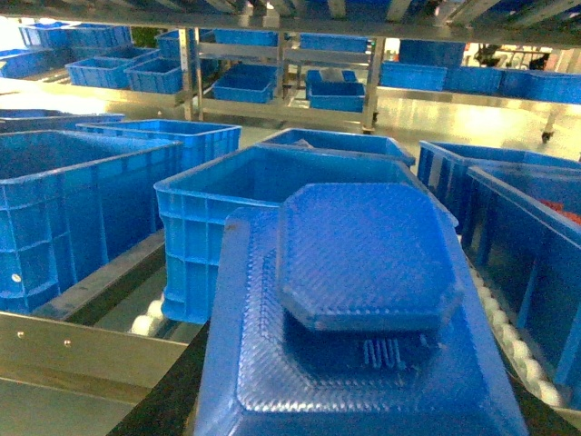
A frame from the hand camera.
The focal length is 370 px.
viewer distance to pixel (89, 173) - 48 cm
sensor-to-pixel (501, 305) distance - 54 cm
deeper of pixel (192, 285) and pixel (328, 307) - pixel (192, 285)
